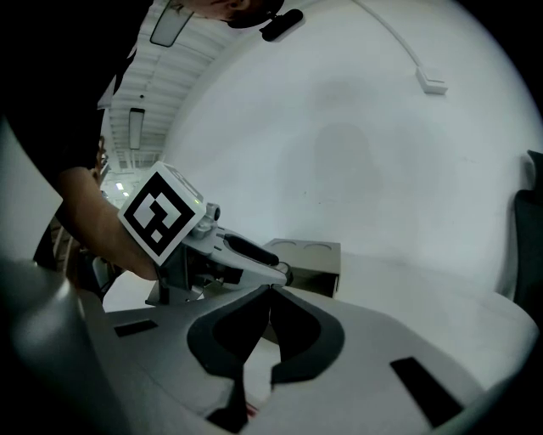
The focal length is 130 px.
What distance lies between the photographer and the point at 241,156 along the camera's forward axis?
620mm

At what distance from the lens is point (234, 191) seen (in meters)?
0.70

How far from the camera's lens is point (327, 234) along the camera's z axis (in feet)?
1.44

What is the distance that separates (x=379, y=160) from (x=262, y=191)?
0.46 meters

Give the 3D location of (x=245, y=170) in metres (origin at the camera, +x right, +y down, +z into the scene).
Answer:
(-0.138, -0.249, 0.620)

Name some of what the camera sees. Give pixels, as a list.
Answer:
- box (310,260)

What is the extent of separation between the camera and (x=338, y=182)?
1.259ft

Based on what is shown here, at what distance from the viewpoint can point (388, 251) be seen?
324mm

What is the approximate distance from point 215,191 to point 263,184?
0.43 m

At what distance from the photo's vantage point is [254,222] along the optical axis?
65.3 centimetres

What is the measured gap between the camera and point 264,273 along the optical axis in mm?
145

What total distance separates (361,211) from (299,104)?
0.44 m

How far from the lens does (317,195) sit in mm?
435

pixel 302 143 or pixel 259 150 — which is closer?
pixel 302 143

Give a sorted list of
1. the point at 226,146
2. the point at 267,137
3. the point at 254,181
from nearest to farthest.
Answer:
the point at 267,137 → the point at 254,181 → the point at 226,146

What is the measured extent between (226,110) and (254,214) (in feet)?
2.18

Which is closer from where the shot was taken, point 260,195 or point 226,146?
point 260,195

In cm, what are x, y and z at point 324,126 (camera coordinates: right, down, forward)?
(17.3, -31.5, 36.1)
